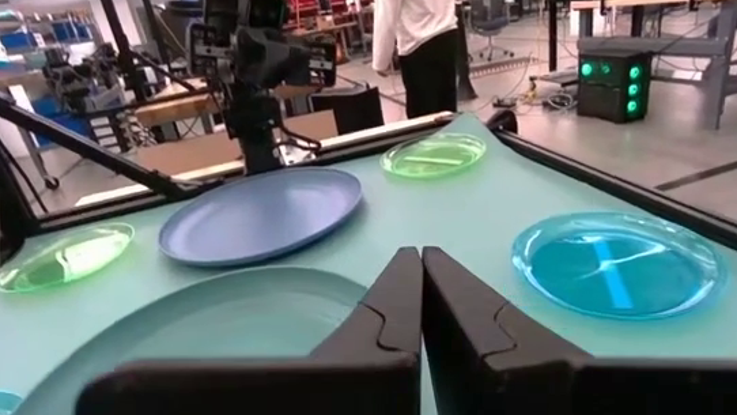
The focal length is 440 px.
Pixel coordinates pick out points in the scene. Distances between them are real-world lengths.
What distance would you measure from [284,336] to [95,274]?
31.0cm

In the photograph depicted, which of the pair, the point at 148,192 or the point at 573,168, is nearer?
the point at 573,168

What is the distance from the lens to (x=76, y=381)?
0.309 metres

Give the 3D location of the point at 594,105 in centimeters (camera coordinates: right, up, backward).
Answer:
(173.8, 78.3, -334.0)

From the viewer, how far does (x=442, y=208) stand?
0.512 m

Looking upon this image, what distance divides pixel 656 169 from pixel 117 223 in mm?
2653

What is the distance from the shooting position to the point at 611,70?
312.8 cm

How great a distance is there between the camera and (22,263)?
1.870ft

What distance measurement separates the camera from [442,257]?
0.098m

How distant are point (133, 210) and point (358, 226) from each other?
0.383m

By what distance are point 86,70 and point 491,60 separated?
375.8 centimetres

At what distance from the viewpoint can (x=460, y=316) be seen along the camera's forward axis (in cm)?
7.1

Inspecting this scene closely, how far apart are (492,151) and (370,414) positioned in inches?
25.32

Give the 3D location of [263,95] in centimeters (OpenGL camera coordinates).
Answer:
(-15.6, 16.5, -65.7)

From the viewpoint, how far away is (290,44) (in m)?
0.486

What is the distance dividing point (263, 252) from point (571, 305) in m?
0.294

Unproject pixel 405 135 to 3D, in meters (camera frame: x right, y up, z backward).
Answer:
(0.067, 0.128, -0.784)

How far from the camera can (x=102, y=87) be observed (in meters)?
2.168

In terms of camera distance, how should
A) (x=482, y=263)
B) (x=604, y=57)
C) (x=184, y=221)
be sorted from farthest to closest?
(x=604, y=57) → (x=184, y=221) → (x=482, y=263)

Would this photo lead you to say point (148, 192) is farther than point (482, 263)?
Yes

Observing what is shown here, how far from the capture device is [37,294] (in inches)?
19.52

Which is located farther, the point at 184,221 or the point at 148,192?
the point at 148,192

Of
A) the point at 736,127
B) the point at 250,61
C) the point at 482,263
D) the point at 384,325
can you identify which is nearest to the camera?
the point at 384,325
